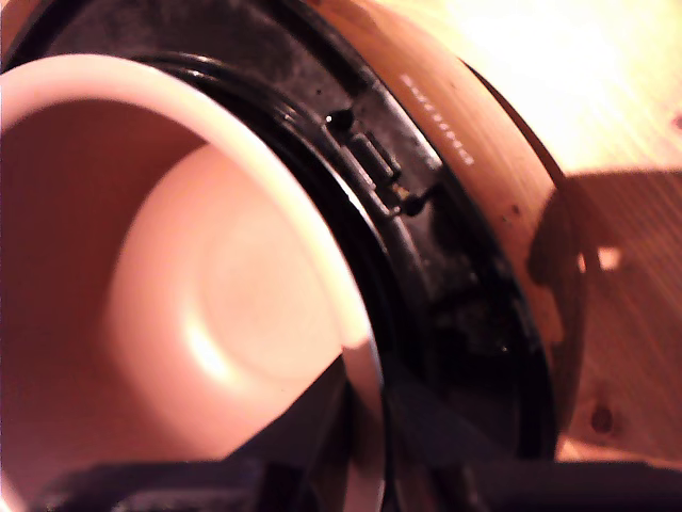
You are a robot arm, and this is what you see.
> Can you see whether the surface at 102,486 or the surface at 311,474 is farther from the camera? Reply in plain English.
Of the pair the surface at 102,486 and the surface at 311,474, the one farther out is the surface at 311,474.
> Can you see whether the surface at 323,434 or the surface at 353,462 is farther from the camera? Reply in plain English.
Of the pair the surface at 323,434 and the surface at 353,462, the one farther out is the surface at 353,462.
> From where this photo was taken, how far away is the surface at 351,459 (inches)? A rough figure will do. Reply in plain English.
The surface at 351,459 has a depth from the camera of 4 inches.
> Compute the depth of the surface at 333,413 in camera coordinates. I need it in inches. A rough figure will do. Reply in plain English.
In this image, the depth of the surface at 333,413 is roughly 4 inches.
